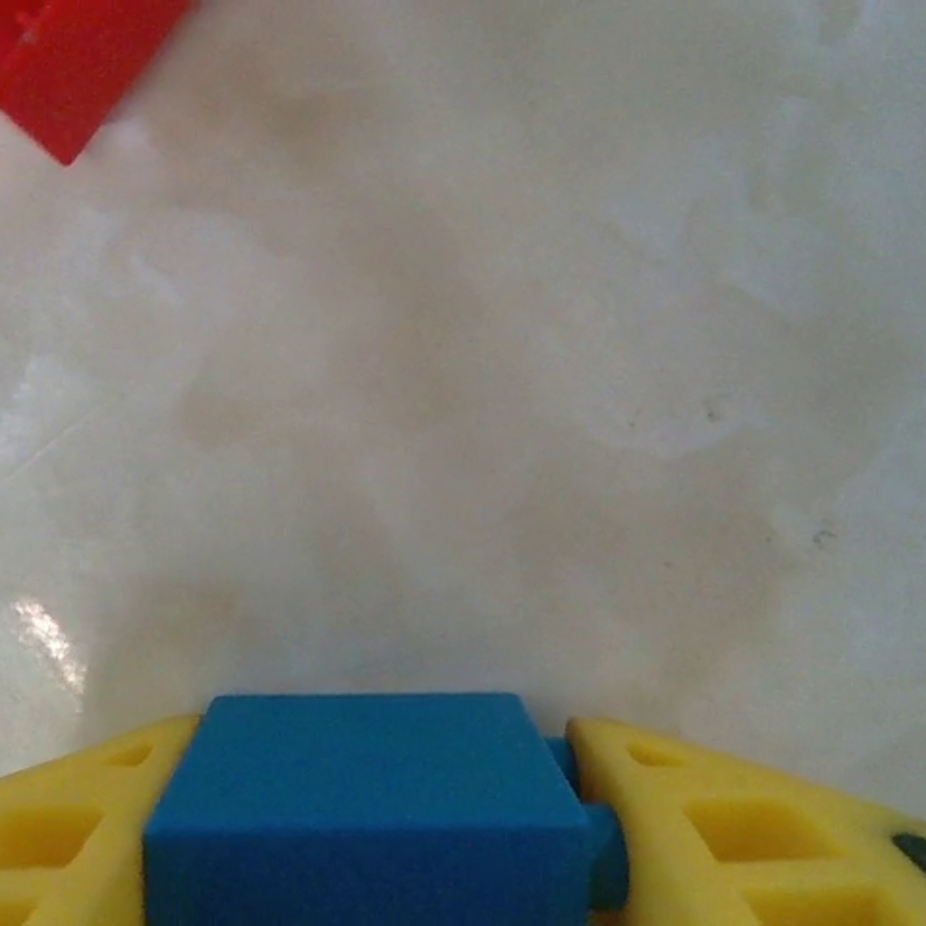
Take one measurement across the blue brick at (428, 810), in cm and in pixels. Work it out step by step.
Physical span ≈ 3.8 cm
Edges: (155, 810), (583, 810)
Span in pixels = 583 - 155 = 428 px
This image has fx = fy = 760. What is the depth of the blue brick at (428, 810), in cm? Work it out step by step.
Depth = focal length * physical span / span in pixels = 760 * 3.8 / 428 = 6.7 cm
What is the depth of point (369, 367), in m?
0.092
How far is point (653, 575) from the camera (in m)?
0.095
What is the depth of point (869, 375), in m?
0.095
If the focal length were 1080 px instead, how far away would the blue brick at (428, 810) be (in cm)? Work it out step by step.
Depth = focal length * physical span / span in pixels = 1080 * 3.8 / 428 = 9.6 cm
